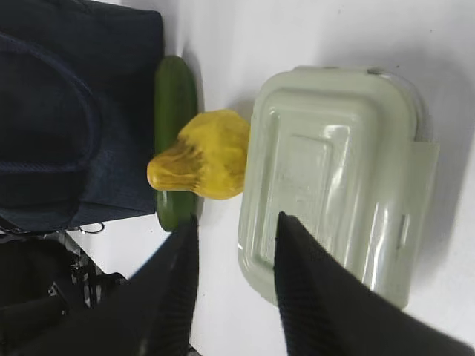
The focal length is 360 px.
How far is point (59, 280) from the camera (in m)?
0.682
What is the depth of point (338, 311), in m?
0.069
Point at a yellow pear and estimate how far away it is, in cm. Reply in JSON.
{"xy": [202, 156], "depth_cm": 27.0}
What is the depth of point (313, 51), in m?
0.264
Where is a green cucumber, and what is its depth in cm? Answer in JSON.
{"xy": [174, 96], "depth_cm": 34.4}
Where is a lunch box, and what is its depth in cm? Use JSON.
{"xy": [334, 171], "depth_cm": 18.5}
